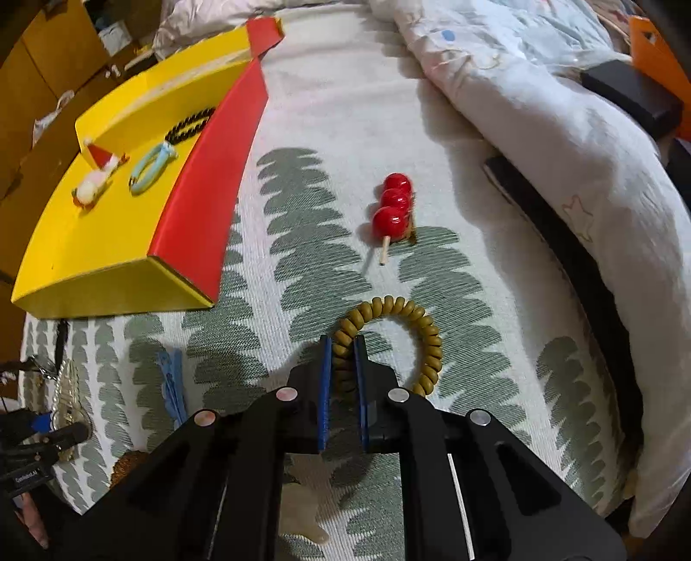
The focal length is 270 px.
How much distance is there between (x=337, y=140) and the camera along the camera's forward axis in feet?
0.639

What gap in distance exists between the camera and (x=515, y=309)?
0.446ft

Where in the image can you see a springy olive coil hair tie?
(389,341)

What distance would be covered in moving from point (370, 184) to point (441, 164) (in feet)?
0.205

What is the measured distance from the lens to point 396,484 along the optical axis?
10.2 centimetres

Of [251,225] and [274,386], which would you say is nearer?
[274,386]

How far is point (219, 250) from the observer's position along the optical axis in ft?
0.471

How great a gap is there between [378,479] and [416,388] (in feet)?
0.170

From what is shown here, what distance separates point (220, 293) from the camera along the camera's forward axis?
14.5 centimetres

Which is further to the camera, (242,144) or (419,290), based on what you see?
(242,144)

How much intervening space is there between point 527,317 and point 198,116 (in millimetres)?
375

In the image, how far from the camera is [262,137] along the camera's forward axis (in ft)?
0.671

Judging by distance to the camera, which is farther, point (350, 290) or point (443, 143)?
point (443, 143)

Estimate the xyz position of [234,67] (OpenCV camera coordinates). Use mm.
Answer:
(-117, -229, 208)

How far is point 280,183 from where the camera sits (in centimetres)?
17.6

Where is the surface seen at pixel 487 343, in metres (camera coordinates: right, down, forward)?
(0.081, 0.036, 0.129)

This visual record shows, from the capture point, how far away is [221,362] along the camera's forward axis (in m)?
0.132

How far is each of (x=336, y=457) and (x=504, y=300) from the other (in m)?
0.128

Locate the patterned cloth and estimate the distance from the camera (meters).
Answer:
(302, 207), 0.166 meters
